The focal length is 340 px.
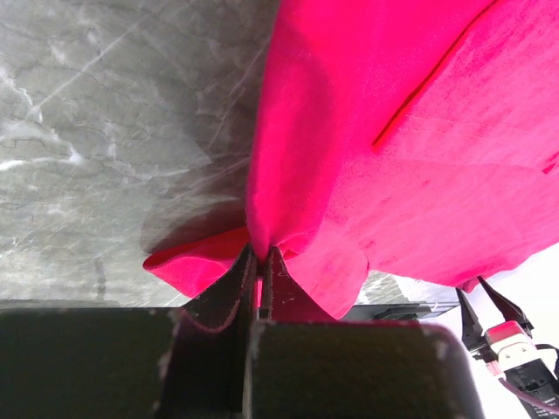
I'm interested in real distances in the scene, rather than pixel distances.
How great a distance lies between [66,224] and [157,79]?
7.8 centimetres

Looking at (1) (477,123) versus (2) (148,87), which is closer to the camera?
(2) (148,87)

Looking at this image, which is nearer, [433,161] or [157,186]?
[157,186]

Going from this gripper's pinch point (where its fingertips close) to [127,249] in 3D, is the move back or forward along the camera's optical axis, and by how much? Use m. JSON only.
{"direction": "forward", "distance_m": 0.019}

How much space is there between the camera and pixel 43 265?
15.7cm

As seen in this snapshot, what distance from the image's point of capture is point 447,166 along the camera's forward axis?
0.664 ft

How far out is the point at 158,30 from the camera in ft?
0.296

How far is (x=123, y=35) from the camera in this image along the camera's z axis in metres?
0.088

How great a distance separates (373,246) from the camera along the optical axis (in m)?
0.271

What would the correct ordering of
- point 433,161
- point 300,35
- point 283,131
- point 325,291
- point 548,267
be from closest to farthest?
point 300,35 → point 283,131 → point 433,161 → point 325,291 → point 548,267

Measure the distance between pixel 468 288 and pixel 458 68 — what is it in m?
0.517

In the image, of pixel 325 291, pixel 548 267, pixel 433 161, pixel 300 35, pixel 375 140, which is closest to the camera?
pixel 300 35

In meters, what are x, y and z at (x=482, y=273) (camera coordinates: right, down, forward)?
(0.325, 0.099, 0.539)

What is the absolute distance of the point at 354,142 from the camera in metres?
0.153

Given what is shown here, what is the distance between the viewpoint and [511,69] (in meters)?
0.143

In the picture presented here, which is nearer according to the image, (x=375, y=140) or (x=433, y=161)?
(x=375, y=140)

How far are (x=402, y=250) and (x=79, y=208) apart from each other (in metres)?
0.256

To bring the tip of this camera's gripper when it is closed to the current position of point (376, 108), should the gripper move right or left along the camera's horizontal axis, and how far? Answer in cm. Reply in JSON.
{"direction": "right", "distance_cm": 4.6}

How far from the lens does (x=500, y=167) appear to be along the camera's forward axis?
22.8 cm

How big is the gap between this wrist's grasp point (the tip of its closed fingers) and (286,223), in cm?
1.7

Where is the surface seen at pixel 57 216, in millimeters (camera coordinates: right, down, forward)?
(-87, 2, 134)

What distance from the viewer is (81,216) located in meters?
0.139

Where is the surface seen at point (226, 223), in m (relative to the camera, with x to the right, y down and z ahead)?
(-0.027, 0.006, 0.179)

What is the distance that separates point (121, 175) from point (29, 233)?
48mm

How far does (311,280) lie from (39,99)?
0.690 ft

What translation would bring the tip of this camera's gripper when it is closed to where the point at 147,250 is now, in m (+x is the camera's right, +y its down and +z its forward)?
(-0.061, 0.002, 0.025)

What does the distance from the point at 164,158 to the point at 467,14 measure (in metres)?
0.118
